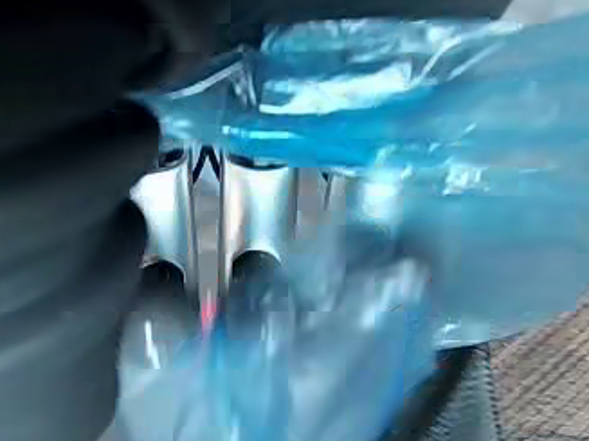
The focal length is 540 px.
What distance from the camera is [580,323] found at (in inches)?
16.09

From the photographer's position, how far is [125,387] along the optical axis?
10.4cm

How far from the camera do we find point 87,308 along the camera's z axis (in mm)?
59

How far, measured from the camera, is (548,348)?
40.2 cm

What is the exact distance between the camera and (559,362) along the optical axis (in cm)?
39.3

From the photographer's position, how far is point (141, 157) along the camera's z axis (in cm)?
5.8

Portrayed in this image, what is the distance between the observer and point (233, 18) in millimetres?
70

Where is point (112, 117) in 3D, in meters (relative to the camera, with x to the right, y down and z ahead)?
(-0.018, -0.010, 0.054)

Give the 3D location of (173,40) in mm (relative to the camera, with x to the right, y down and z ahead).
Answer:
(-13, -19, 59)

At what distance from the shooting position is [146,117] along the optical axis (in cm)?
5.9

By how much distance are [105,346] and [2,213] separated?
0.080 feet

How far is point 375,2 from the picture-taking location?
86 mm

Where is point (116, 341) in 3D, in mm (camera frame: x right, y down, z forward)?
(-23, 16, 67)

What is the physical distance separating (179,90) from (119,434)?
5.8 cm
